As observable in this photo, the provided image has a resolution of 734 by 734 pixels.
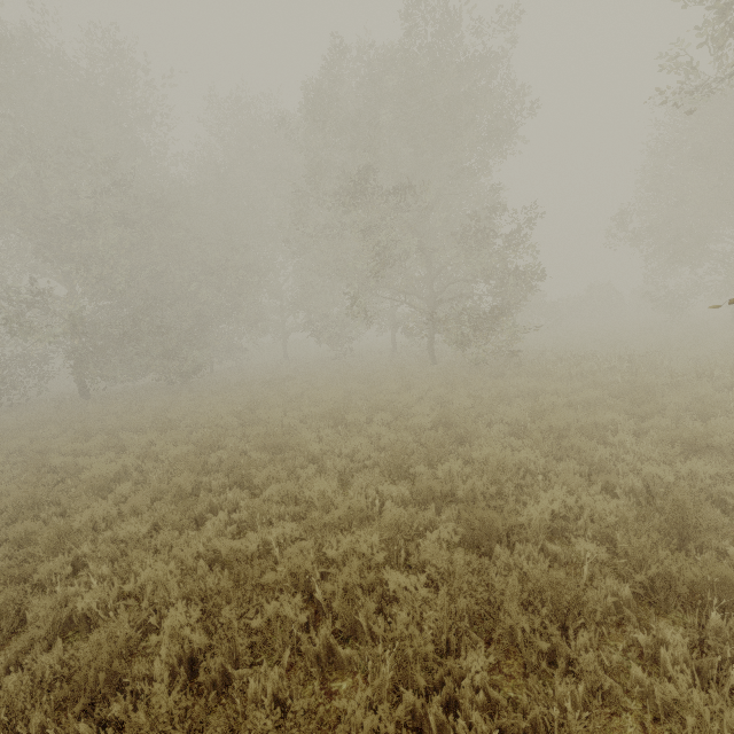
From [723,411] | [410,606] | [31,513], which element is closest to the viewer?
[410,606]

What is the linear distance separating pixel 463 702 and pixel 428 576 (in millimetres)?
1423

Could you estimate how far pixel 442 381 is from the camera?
1459 cm

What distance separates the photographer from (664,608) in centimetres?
358

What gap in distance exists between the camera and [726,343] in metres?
14.5

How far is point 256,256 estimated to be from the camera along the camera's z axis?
936 inches

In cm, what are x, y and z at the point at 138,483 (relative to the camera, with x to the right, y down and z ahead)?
(-507, 258, 813)

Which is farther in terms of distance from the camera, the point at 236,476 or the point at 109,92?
the point at 109,92

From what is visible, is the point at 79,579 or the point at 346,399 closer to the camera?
the point at 79,579

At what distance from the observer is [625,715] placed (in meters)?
2.76

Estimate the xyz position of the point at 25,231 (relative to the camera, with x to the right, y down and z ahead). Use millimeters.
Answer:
(-14018, -5584, 15078)

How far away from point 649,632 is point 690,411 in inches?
259

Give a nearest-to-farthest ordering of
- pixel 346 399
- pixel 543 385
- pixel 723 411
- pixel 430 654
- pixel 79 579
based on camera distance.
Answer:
pixel 430 654, pixel 79 579, pixel 723 411, pixel 543 385, pixel 346 399

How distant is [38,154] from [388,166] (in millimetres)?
14373

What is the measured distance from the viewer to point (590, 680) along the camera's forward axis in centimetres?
283

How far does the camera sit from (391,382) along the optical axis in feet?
46.4

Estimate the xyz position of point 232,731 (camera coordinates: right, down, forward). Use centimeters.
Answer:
(-110, 297, 299)

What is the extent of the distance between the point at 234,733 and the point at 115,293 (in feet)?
64.0

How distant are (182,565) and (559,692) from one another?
4369 millimetres

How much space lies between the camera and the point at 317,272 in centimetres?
2245

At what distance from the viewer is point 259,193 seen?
22.5m

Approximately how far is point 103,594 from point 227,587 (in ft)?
5.63

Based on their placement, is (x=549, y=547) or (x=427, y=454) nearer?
(x=549, y=547)
